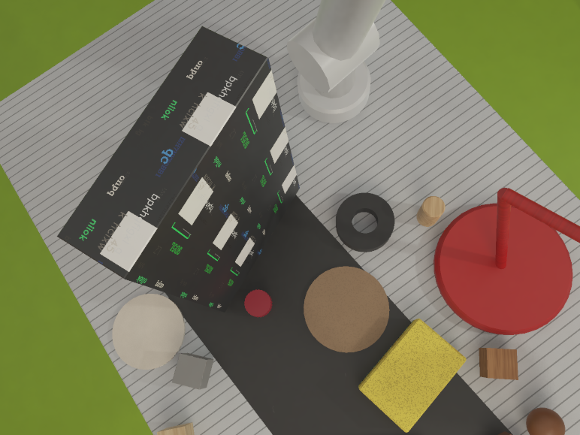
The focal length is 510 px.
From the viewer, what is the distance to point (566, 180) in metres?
1.484

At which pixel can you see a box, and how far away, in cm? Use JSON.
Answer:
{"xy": [194, 179], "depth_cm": 35.3}

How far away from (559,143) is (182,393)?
1375 millimetres

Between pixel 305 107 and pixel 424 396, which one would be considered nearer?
pixel 424 396

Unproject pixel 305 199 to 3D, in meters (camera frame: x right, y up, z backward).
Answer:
(0.020, 0.023, -0.653)

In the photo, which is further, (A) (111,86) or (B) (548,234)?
(A) (111,86)

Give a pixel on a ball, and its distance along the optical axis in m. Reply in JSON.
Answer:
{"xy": [545, 425], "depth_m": 0.528}

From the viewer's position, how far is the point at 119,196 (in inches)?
13.64

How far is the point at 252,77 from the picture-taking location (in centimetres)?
36.0

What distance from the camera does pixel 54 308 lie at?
1531 mm

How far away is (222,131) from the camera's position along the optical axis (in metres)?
0.356

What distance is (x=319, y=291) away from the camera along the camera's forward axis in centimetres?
61.7

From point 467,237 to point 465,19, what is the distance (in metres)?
1.293

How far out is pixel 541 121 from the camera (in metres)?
1.537

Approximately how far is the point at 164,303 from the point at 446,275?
0.346 meters

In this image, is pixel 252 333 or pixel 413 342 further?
pixel 252 333

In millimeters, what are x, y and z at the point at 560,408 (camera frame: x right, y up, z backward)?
(302, -213, -564)

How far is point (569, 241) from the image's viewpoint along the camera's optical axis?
609 mm

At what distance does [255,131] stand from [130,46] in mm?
424

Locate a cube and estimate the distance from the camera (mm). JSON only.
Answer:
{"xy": [498, 364], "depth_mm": 552}
